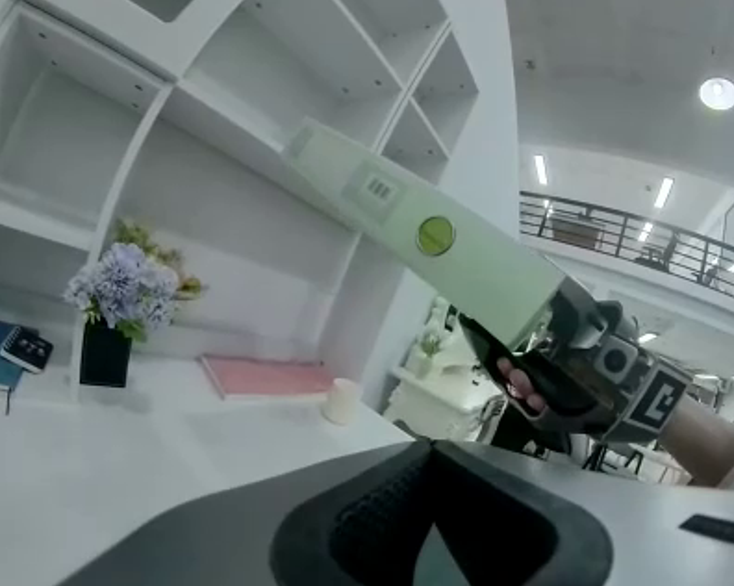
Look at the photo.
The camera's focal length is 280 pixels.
**Question:** Tell me the distance from the viewpoint to pixel column 640, row 84.
**Answer:** 236.5 centimetres

**Question:** State how much farther from the camera pixel column 595, row 256 is than pixel column 351, row 410.
**Answer:** 236.6 centimetres

**Question:** Which object, pixel column 575, row 247 or pixel column 225, row 141, has more distance to the camera?
**Answer:** pixel column 575, row 247

**Question:** Say the depth of pixel column 632, row 390.
**Answer:** 13.1 centimetres

